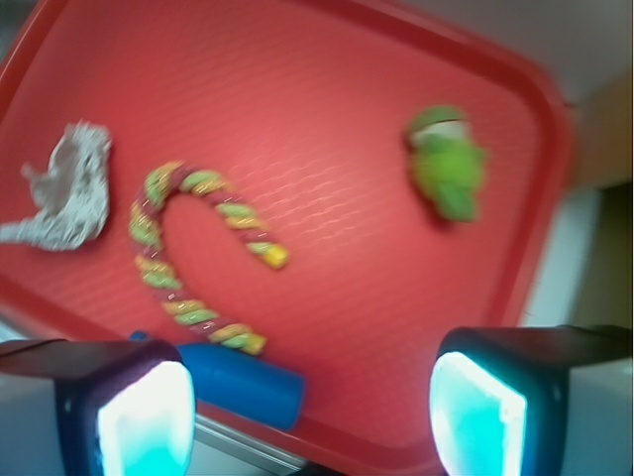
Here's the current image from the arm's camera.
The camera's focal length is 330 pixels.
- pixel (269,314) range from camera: 212 millimeters
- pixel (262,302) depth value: 212 millimeters
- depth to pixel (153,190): 202 millimeters
